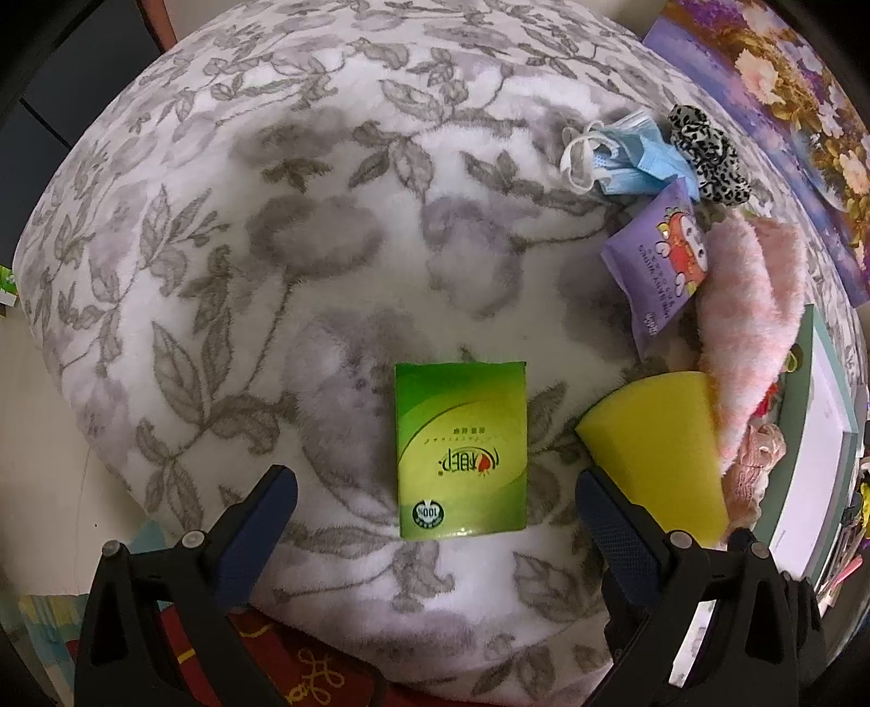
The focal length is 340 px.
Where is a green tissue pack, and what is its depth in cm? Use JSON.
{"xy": [460, 416], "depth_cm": 11.4}
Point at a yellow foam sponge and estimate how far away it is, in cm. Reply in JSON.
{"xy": [651, 433], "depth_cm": 11.3}
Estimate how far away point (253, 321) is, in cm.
13.5
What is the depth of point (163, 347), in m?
0.13
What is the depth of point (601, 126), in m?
0.14
